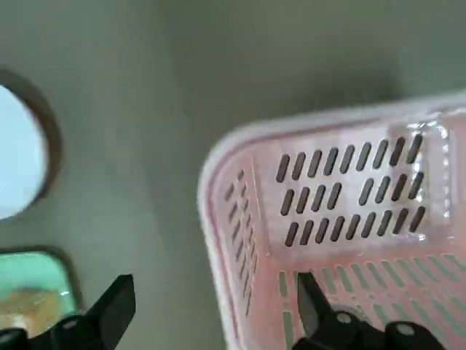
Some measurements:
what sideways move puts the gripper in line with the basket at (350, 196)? right: 5.7 inches
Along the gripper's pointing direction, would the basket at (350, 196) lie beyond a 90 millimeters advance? yes
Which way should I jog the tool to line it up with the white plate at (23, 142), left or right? left
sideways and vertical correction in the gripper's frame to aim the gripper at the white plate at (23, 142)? left: 10.0 inches / up: 2.9 inches
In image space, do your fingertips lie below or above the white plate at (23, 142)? below
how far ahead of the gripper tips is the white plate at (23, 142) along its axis 7.9 inches
